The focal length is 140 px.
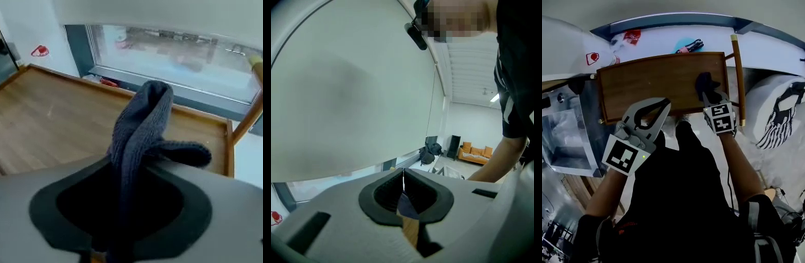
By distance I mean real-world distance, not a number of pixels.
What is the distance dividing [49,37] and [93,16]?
9.88 inches

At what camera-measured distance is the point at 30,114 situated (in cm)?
30.0

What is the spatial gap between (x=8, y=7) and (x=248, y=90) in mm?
1085

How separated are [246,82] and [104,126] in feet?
2.494

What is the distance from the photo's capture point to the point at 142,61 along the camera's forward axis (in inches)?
30.47

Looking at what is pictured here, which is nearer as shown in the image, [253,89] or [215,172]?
[215,172]

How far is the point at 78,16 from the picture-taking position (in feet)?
1.199

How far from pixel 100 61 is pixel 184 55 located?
0.537 meters

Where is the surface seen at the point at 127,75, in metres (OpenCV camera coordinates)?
(-0.022, -0.295, 0.693)

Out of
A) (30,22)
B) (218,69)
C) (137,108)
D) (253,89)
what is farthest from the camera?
(218,69)

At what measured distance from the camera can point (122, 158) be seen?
0.320 feet

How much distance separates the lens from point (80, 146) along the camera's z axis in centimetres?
25.9

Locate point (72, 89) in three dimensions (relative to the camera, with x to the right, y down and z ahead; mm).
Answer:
(-160, -107, 344)

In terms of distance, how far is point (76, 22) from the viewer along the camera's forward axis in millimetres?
394

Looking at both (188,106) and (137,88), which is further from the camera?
(137,88)

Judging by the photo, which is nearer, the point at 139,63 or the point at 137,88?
the point at 137,88

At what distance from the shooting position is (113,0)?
27.7cm

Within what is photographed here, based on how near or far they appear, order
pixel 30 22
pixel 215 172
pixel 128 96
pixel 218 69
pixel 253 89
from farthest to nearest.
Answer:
pixel 218 69 > pixel 253 89 > pixel 30 22 > pixel 128 96 > pixel 215 172

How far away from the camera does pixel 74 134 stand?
0.894ft

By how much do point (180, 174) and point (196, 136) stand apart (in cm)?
20.3

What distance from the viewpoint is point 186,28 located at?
0.269 meters

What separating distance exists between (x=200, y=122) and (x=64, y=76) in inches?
14.90

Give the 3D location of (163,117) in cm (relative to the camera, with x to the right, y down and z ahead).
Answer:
(2.4, -1.0, 10.4)
